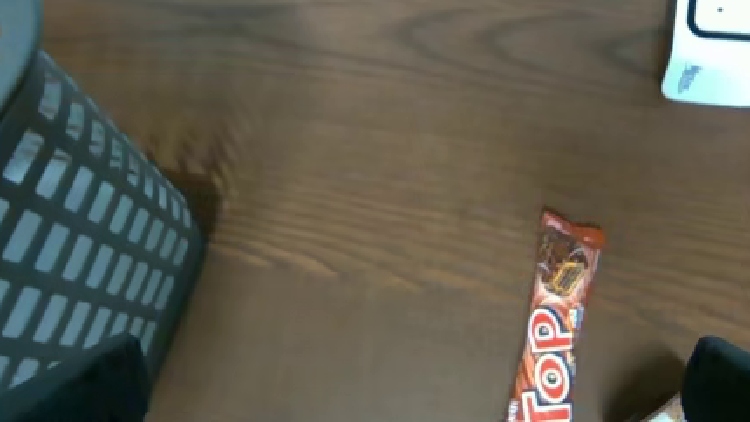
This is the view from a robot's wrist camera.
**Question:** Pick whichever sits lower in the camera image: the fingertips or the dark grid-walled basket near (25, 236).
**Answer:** the fingertips

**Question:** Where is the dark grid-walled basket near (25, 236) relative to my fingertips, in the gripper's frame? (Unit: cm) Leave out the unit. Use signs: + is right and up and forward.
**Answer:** [-20.1, -8.9, +17.7]

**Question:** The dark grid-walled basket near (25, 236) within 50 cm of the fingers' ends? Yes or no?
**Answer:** yes

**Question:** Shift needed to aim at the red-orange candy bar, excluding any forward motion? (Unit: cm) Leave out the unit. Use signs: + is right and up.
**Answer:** [+9.2, -25.6]

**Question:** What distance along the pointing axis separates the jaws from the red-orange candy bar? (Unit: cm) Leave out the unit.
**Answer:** 21.3

